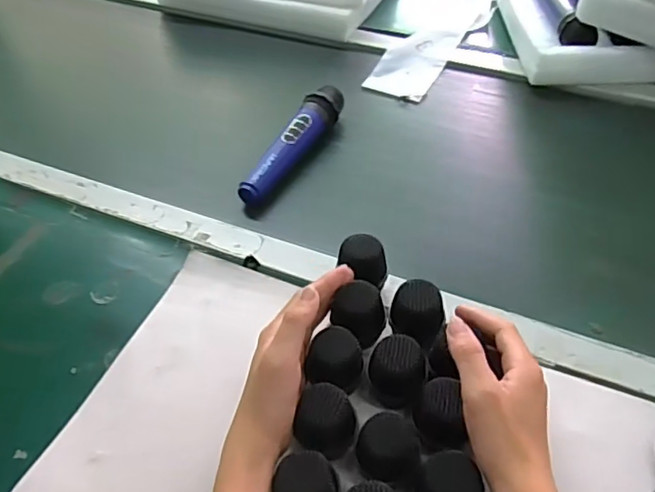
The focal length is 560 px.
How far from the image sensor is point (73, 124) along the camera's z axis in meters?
1.133

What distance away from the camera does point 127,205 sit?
637 millimetres

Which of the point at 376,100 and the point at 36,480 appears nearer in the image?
the point at 36,480

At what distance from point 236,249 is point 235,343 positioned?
0.116 metres

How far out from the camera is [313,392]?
1.357 feet

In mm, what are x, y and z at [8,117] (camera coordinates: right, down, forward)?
(-635, -256, 1113)

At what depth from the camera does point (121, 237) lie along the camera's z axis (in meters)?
0.597

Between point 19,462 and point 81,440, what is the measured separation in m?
0.049

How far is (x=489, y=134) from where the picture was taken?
30.14 inches

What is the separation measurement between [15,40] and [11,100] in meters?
0.118

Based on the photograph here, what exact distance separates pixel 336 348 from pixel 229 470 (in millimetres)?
122

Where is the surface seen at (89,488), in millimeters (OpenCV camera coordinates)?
(-182, 185, 427)

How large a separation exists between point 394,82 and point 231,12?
0.319 metres

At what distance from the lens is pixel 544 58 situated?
75.4 centimetres

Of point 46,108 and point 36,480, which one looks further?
point 46,108

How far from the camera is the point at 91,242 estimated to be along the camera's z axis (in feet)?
1.936

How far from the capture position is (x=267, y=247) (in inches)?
22.95

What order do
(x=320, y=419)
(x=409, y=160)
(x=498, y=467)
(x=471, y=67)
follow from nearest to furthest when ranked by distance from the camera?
1. (x=498, y=467)
2. (x=320, y=419)
3. (x=409, y=160)
4. (x=471, y=67)

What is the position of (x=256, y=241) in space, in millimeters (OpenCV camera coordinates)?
(-76, -5, 595)

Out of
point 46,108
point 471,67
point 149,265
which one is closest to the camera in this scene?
point 149,265

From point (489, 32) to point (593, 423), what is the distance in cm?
66.1

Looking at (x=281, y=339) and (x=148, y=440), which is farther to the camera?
(x=148, y=440)

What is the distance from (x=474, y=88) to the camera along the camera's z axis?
0.785m
